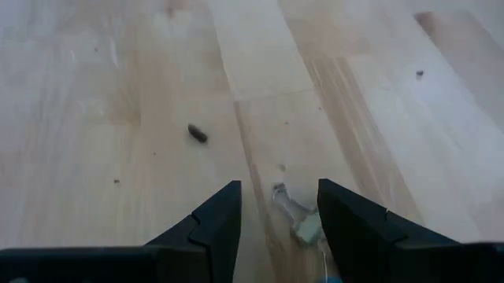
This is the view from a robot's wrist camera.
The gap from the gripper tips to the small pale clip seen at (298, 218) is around 0.6in.
